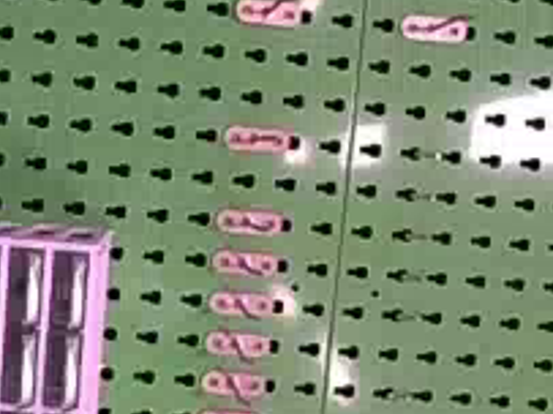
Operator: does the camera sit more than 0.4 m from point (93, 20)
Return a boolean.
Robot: true
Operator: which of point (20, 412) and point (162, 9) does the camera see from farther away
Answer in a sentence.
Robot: In this photo, of point (20, 412) and point (162, 9), the more distant one is point (162, 9).
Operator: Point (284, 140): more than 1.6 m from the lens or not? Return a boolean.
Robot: false
